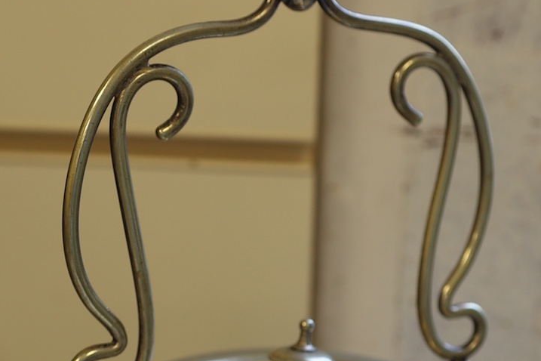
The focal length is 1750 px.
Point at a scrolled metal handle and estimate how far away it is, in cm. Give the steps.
Location: (175, 123)
Endpoints: (68, 260), (474, 84)
Size in the image = sqrt((474 - 68)^2 + (260 - 84)^2) = 443 px
Physical size ≈ 12.9 cm
Depth = focal length * physical size / size in the image = 1750 * 12.9 / 443 = 51.0 cm
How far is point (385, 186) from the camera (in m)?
0.682
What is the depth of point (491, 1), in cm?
65.5
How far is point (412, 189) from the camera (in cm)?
68.1
